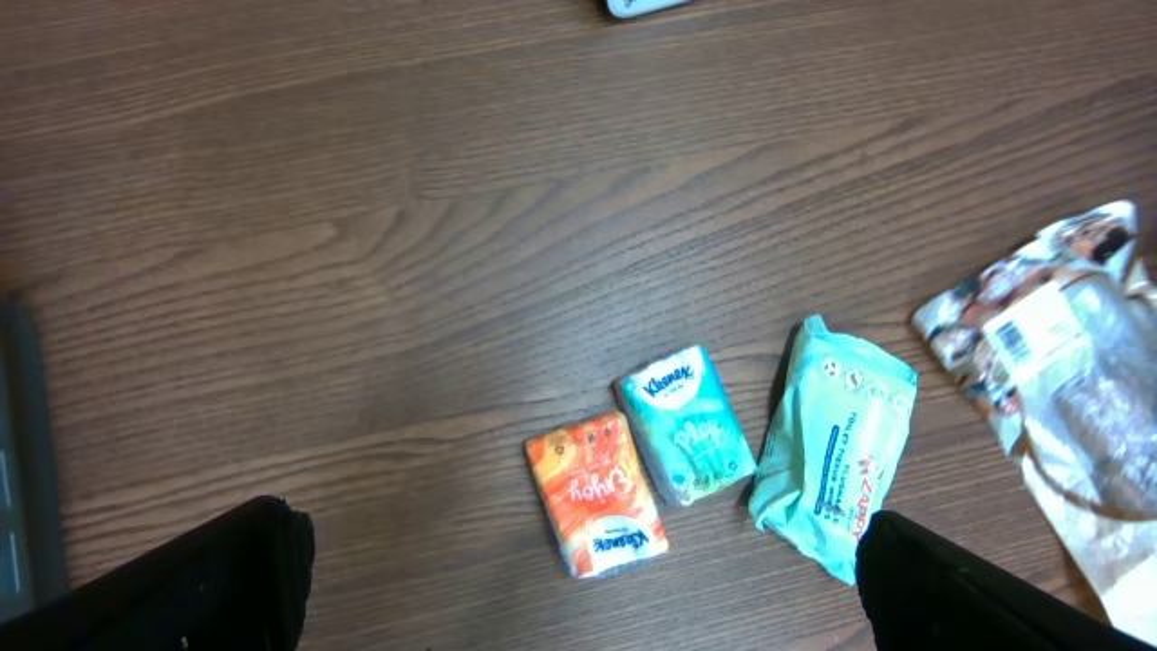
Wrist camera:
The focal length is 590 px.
(1) Facing the camera, which way do I nudge the orange tissue pack seen at (584, 458) so it gets nearer the teal wipes pack seen at (837, 433), my left or right? Format: JSON
Solution: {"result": "left"}
(2) After a horizontal mirror of the image, is the teal wipes pack seen at (837, 433) found to the left or right of the orange tissue pack seen at (584, 458)? Format: JSON
Solution: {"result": "left"}
